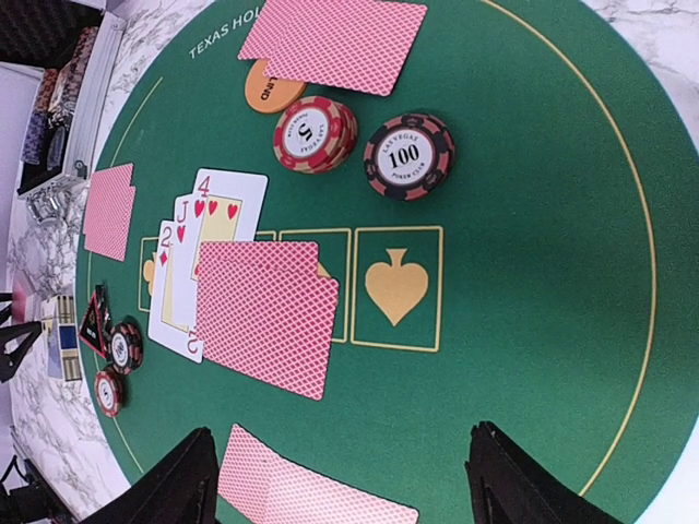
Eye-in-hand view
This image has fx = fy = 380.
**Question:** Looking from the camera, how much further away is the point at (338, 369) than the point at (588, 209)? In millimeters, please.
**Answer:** Roughly 48 mm.

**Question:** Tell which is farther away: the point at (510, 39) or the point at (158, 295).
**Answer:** The point at (158, 295).

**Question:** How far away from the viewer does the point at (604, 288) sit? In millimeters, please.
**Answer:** Roughly 129 mm.

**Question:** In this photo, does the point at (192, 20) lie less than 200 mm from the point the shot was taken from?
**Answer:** No.

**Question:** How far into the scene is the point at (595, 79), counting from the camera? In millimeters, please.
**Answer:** Roughly 132 mm.

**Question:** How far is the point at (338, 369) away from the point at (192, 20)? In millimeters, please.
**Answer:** Roughly 309 mm.

